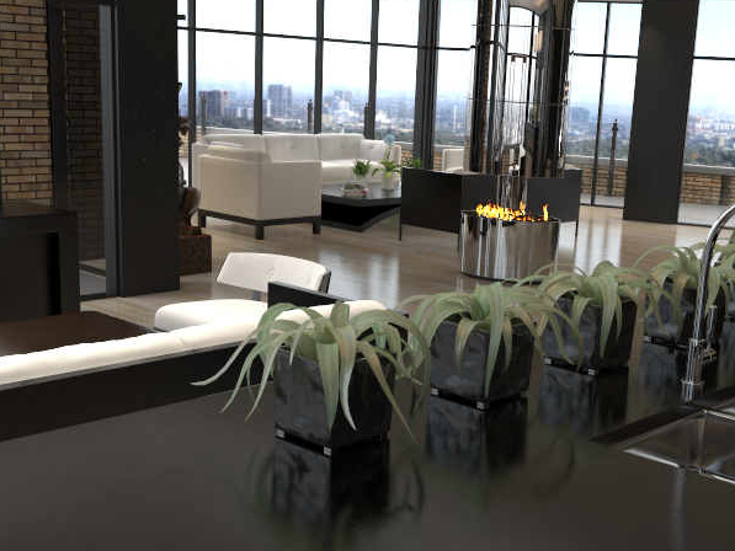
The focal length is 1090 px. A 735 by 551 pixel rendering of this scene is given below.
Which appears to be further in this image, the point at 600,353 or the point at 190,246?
the point at 190,246

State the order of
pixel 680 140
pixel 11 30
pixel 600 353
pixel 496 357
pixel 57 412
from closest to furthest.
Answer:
1. pixel 496 357
2. pixel 600 353
3. pixel 57 412
4. pixel 11 30
5. pixel 680 140

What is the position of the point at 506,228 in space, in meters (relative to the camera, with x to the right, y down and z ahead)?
(1.15, -0.39, 8.97)

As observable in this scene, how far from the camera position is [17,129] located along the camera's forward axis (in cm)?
732

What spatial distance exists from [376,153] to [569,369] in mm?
12045

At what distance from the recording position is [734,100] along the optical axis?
1298 centimetres

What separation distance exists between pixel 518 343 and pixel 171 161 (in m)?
6.30

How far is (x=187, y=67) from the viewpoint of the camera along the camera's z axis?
12.9 m

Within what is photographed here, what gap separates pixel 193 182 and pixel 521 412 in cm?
1131

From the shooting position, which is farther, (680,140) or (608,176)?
(608,176)

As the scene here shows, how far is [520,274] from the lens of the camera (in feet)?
29.5

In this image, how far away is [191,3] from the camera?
42.0 ft

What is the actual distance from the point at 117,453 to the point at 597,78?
1384cm

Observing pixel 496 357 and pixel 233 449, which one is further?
pixel 496 357

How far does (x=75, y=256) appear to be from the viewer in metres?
6.85

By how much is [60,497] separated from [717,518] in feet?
3.07

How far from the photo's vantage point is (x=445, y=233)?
466 inches

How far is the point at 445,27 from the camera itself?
1556 centimetres

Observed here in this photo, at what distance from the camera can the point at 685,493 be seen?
5.31 feet

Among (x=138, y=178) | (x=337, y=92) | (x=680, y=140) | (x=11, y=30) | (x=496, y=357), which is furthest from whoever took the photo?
(x=337, y=92)

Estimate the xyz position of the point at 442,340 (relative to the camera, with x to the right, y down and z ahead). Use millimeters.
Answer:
(145, 124, 2079)

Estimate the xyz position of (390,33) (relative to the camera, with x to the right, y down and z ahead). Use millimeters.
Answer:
(335, -3300, 15124)

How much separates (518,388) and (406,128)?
13741 millimetres
